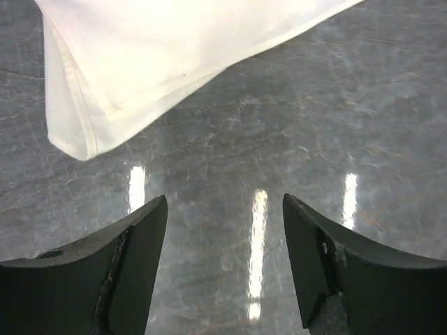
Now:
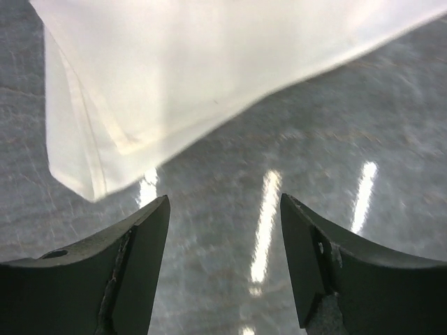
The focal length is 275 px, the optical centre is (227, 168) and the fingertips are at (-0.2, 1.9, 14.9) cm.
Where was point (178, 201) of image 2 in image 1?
[159, 162]
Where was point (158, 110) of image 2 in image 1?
[138, 83]
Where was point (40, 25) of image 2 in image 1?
[39, 22]
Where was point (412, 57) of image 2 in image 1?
[338, 36]
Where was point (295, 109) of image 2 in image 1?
[250, 80]
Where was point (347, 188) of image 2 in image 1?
[301, 143]
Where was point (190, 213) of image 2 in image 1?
[170, 172]
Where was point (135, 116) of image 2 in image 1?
[119, 89]
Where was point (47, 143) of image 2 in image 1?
[46, 114]
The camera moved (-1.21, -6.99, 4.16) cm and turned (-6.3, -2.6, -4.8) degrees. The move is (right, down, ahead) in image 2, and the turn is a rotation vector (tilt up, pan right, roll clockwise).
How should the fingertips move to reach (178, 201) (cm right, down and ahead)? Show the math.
Same point in image 1: (159, 162)
Lens distortion: small
Without the rotation = (159, 162) rotated by (6.3, 2.6, 4.8) degrees = (174, 127)
Disparity in y = 127 - 201 = -74 px
Pixels from centre = 127 - 168 = -41 px
Depth = (focal length * move down - pixels from centre * move ahead) / disparity = (275 * (-6.99) - (-41) * 4.16) / (-74) = (-1922.25 - (-170.56)) / (-74) = -1751.69 / (-74) = 23.7 cm
Right of the camera = (x - centre x) * depth / focal length = (178 - 227) * 23.7 / 275 = -4.2 cm
Down from the camera = (y - centre y) * depth / focal length = (201 - 168) * 23.7 / 275 = 2.8 cm
From the fingertips = (right, down, depth) - fingertips = (-4.2, 2.8, 23.7) - (-0.2, 1.9, 14.9) = (-4.0, 0.9, 8.8) cm
Between the fingers? no
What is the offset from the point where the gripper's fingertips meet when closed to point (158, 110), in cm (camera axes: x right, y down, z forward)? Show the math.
Same point in image 1: (138, 83)
Lens distortion: small
Without the rotation = (138, 83) rotated by (6.3, 2.6, 4.8) degrees = (157, 43)
Disparity in y = 43 - 110 = -67 px
Pixels from centre = 43 - 168 = -125 px
Depth = (focal length * move down - pixels from centre * move ahead) / disparity = (275 * (-6.99) - (-125) * 4.16) / (-67) = (-1922.25 - (-520)) / (-67) = -1402.25 / (-67) = 20.9 cm
Right of the camera = (x - centre x) * depth / focal length = (158 - 227) * 20.9 / 275 = -5.2 cm
Down from the camera = (y - centre y) * depth / focal length = (110 - 168) * 20.9 / 275 = -4.4 cm
From the fingertips = (right, down, depth) - fingertips = (-5.2, -4.4, 20.9) - (-0.2, 1.9, 14.9) = (-5.0, -6.3, 6.0) cm
Between the fingers? no
